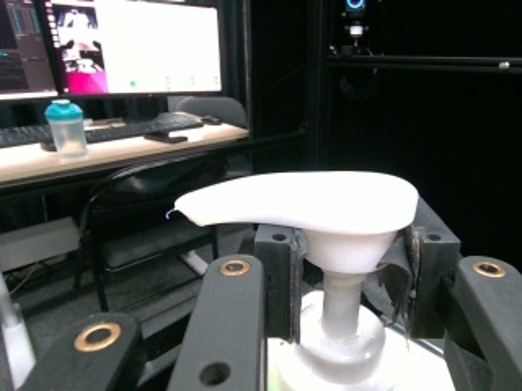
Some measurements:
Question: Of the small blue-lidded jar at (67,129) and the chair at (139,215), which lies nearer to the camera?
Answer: The small blue-lidded jar is the nearer one.

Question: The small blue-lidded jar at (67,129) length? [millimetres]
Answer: close to 158 millimetres

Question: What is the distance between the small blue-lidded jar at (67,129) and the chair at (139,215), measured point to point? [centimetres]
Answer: They're about 41.2 centimetres apart.

